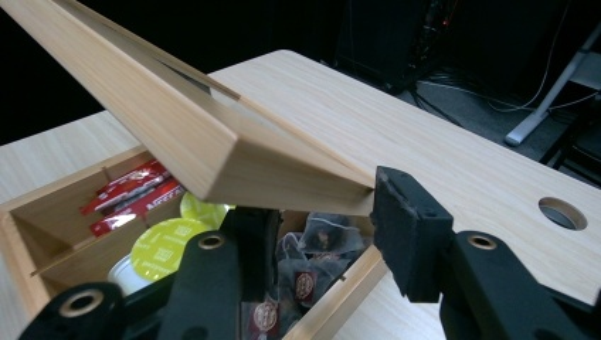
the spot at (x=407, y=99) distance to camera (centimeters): 183
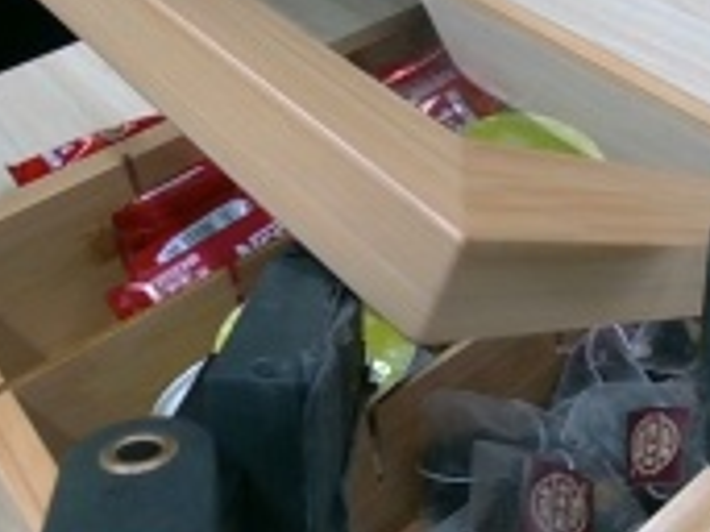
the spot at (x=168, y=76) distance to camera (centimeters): 10
